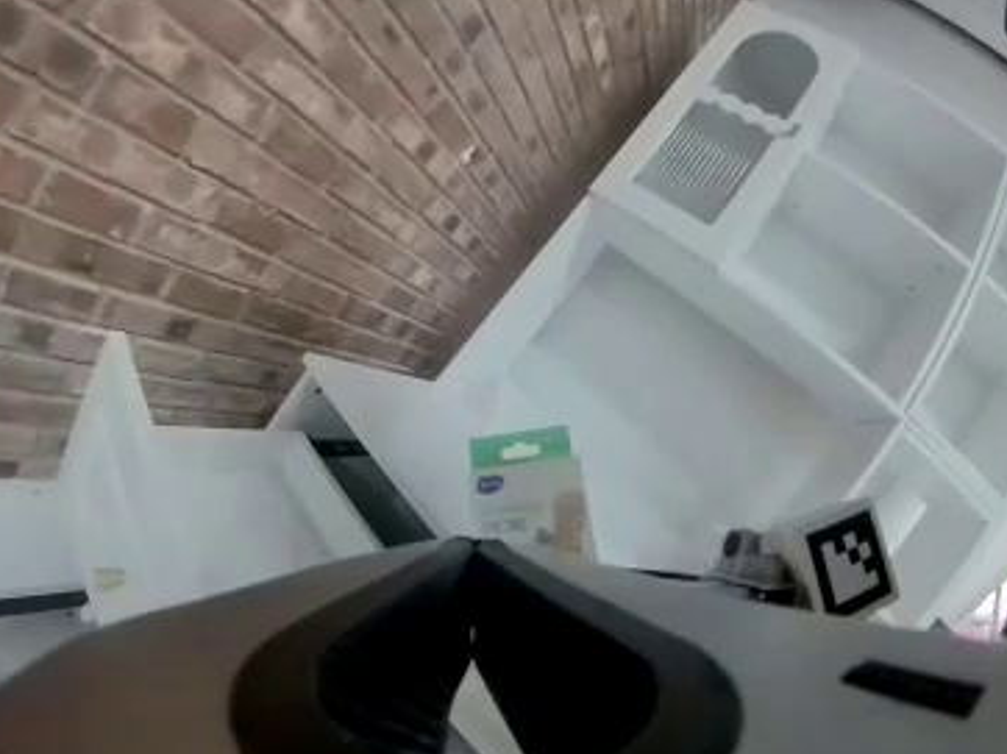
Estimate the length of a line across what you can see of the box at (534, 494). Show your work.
Actual size ~ 6.9 cm
Edges: (469, 502), (583, 489)
Apparent size = sqrt((583 - 469)**2 + (502 - 489)**2) = 115 px
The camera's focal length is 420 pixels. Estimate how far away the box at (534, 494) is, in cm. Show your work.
Depth = focal length * actual size / apparent size = 420 * 6.9 / 115 = 25.2 cm
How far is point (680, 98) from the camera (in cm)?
75.6
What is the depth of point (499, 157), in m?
0.763
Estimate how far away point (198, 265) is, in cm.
49.2
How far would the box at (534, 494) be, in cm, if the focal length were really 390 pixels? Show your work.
Depth = focal length * actual size / apparent size = 390 * 6.9 / 115 = 23.4 cm
